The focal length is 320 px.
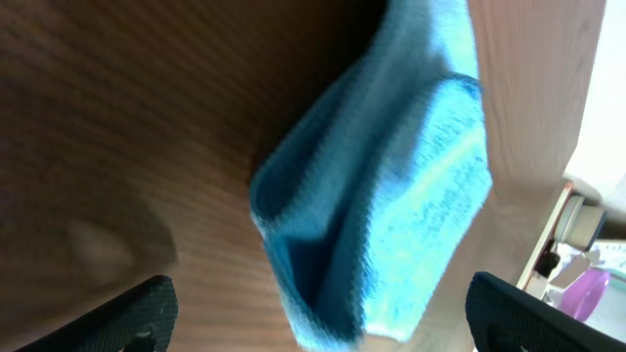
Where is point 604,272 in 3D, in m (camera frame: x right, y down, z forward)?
(1.372, 0.453, 1.489)

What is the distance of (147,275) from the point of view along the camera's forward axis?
10.1cm

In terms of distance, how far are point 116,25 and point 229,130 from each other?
0.133 feet

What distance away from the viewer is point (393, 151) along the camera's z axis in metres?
0.118

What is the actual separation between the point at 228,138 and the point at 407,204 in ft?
0.272

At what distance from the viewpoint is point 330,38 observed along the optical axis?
11.9cm

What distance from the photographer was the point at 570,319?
62 millimetres

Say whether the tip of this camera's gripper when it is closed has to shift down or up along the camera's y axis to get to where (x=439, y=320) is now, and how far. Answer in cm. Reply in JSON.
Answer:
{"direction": "down", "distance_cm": 15.4}

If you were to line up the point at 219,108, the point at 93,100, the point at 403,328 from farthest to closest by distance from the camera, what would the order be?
1. the point at 403,328
2. the point at 219,108
3. the point at 93,100

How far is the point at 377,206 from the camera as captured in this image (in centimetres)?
11.9

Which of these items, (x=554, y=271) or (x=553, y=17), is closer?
(x=553, y=17)

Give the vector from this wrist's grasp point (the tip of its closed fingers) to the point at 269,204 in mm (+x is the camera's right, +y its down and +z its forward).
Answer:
(-15, -24, 14)

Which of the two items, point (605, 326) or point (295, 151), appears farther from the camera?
point (605, 326)

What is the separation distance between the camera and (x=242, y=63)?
0.098 meters

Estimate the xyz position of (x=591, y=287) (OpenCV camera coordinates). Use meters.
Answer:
(1.291, 0.521, 1.470)

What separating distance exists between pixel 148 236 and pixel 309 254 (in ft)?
0.168

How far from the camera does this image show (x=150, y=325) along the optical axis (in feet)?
0.275

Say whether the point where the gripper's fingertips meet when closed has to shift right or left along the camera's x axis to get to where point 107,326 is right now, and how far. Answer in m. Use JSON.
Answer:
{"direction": "left", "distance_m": 0.044}

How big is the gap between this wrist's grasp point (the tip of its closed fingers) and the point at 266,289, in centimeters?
5.7

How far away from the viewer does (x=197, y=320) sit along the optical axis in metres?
0.123

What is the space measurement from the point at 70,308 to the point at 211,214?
46mm

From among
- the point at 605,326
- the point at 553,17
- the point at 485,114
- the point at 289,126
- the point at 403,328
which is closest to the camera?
the point at 289,126

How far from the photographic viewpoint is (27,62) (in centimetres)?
6.5

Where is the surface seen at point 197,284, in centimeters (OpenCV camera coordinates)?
(-4.4, 4.0, 11.7)

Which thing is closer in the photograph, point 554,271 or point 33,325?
point 33,325

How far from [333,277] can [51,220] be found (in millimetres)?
81

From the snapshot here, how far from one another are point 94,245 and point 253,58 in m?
0.072
